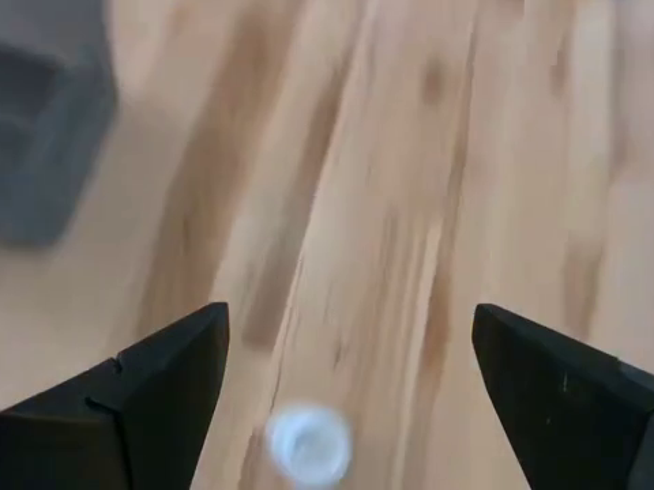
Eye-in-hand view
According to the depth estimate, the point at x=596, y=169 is 34 centimetres from the camera.
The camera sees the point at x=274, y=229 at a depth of 27 centimetres.
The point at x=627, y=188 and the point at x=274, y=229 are 27 centimetres apart.
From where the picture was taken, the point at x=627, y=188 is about 34 centimetres away.
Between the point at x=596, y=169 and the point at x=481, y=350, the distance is 30 centimetres.
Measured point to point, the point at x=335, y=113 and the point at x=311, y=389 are 18 centimetres apart.
